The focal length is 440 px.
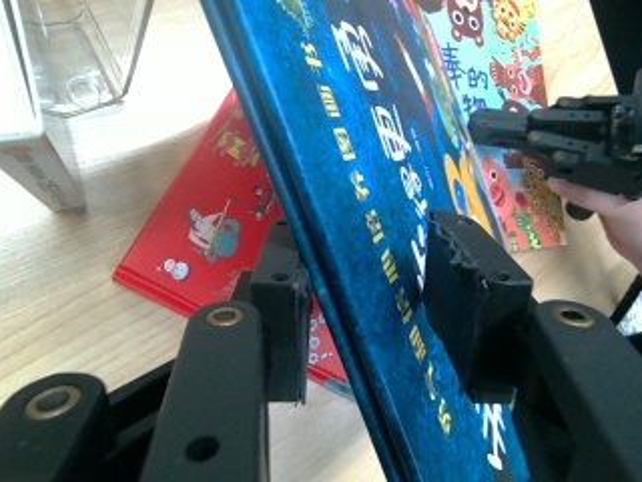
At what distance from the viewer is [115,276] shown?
0.222m

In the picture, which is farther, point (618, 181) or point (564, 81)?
point (564, 81)

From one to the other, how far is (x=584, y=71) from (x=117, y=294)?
49.2cm

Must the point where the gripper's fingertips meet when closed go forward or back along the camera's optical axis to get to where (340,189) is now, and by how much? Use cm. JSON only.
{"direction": "back", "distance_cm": 2.0}

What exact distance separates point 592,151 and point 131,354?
1.042 feet

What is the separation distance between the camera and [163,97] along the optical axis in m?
0.250

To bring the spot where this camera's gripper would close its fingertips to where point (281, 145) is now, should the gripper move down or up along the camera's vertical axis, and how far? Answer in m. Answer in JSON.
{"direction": "up", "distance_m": 0.019}

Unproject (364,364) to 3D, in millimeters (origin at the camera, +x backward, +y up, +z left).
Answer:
(-83, -24, -8)

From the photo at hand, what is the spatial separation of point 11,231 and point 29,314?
0.041 m

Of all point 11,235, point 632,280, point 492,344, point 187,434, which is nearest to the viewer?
point 187,434

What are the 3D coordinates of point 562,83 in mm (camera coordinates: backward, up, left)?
(-434, 159, -244)

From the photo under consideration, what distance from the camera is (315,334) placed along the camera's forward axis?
10.67 inches

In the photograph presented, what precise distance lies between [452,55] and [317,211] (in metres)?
0.312

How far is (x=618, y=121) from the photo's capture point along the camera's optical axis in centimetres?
29.1

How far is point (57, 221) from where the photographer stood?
8.70 inches

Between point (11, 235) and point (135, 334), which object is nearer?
point (11, 235)

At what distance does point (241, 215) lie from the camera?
10.04 inches

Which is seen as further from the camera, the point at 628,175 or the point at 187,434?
the point at 628,175

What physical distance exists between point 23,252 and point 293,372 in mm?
192

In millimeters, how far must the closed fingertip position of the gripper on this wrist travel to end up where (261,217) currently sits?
157

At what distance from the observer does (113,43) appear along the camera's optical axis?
0.239 meters

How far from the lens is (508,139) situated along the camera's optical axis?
323 millimetres

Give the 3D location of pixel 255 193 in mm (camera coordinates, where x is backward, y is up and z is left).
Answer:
(-260, 28, 39)

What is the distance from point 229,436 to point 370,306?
1.75 inches

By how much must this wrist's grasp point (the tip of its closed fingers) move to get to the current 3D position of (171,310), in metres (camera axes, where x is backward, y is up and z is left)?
(-0.132, -0.037, 0.095)

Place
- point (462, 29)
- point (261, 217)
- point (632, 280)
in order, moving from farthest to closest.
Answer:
point (632, 280) → point (462, 29) → point (261, 217)

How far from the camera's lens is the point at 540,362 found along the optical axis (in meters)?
0.069
